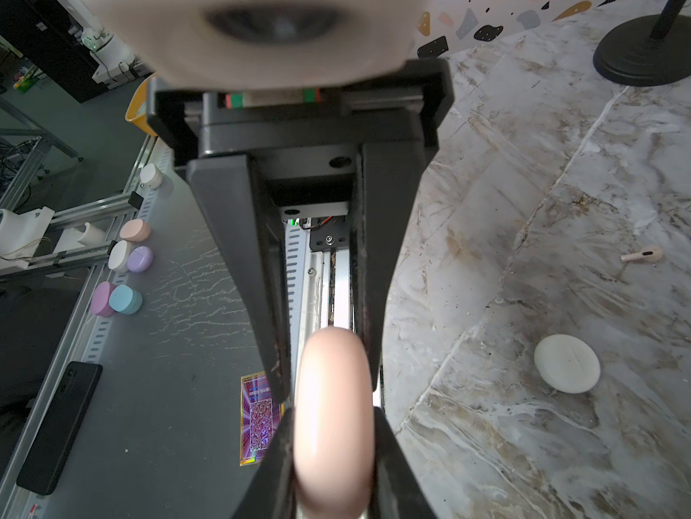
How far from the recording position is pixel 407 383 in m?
0.330

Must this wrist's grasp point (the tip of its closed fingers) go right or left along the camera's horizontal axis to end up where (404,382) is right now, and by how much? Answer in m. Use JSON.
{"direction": "right", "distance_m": 0.070}

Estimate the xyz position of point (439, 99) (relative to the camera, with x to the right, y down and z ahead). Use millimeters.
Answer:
(32, -51, 100)

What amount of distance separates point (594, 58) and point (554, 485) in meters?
0.512

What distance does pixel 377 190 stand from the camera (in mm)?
92

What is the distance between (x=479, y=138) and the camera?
1.428 feet

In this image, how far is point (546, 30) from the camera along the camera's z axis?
48.5 cm

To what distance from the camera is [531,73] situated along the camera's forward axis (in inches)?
17.99

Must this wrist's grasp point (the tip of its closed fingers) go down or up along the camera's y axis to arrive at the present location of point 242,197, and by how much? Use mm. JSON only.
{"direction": "up", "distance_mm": 67}

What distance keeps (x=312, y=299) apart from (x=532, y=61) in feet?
1.592

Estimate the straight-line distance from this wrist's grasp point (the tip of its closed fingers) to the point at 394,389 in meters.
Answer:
0.259

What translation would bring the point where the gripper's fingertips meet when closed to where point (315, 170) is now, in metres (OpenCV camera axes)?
(-0.006, -0.079, 0.009)

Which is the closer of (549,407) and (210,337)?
(549,407)

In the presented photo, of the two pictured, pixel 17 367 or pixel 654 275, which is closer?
pixel 654 275

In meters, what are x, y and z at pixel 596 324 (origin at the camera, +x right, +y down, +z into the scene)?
(0.251, 0.060, 0.303)

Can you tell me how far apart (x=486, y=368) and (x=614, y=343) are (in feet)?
0.386

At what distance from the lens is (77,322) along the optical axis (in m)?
0.530

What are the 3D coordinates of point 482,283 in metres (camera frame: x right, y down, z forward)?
(0.161, 0.027, 0.351)

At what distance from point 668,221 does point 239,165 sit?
1.452ft

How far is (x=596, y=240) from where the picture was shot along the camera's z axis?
1.101ft

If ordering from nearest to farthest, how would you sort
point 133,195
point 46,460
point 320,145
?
point 320,145 → point 46,460 → point 133,195

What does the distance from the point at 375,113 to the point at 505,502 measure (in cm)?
33.0

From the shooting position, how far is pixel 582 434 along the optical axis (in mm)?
273

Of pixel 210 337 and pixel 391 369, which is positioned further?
pixel 210 337

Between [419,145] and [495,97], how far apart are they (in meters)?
0.467

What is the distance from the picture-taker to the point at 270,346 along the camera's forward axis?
3.80 inches

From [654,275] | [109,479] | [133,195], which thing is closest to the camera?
[654,275]
